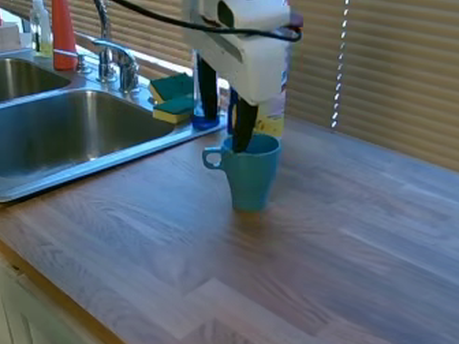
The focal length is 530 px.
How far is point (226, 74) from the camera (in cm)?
62.4
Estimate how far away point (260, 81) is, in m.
0.57
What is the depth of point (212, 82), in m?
0.71
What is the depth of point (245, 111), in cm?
63.8
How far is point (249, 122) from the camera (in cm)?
65.6
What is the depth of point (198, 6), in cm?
58.1
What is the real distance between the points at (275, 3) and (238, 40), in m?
0.05
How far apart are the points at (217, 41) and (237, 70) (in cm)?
5.1
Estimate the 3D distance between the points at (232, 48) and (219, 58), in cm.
3.6
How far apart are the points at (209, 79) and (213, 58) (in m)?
0.07
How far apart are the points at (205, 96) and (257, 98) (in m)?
0.15
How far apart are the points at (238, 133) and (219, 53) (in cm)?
9.7
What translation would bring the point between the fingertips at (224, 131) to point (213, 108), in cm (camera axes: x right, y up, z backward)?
-1.5, 3.5, -1.8
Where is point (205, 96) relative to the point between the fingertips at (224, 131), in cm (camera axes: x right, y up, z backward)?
-2.6, 4.8, 0.1
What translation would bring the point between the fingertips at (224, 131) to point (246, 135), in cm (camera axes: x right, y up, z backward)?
2.7, -1.3, 4.8
